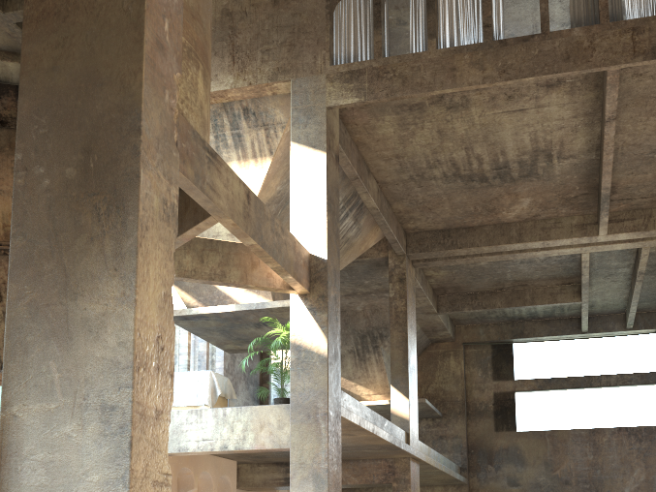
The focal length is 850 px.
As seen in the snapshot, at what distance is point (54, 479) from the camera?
5.98m

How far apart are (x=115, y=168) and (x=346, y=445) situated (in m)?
11.4

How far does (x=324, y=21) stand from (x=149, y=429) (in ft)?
33.2

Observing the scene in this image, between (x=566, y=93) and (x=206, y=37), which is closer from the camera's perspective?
(x=206, y=37)

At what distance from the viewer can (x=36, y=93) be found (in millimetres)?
7121

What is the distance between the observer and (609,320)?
92.0ft

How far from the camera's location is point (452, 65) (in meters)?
14.0

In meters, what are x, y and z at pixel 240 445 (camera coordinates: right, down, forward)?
(-1.40, 3.14, 13.31)

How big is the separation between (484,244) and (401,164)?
398cm

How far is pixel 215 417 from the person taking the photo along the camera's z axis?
44.6 ft

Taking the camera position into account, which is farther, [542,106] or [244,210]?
[542,106]

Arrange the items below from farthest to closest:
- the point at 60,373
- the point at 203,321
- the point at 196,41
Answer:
the point at 203,321
the point at 196,41
the point at 60,373

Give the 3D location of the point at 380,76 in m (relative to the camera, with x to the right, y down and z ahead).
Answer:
(0.84, -2.64, 14.30)

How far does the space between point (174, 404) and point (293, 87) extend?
18.5 feet

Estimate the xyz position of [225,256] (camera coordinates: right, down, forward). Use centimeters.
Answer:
(-154, 17, 1303)

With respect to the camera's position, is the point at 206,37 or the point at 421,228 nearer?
the point at 206,37

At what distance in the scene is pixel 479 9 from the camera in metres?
14.6

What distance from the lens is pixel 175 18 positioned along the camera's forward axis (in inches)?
299

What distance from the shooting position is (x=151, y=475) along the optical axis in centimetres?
610

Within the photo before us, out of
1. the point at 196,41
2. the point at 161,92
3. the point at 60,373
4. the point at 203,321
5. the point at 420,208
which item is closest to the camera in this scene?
the point at 60,373

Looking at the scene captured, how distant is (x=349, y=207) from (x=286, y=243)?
6.43 meters

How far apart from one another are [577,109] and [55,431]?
12028mm

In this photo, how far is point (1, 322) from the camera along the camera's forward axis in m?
9.25
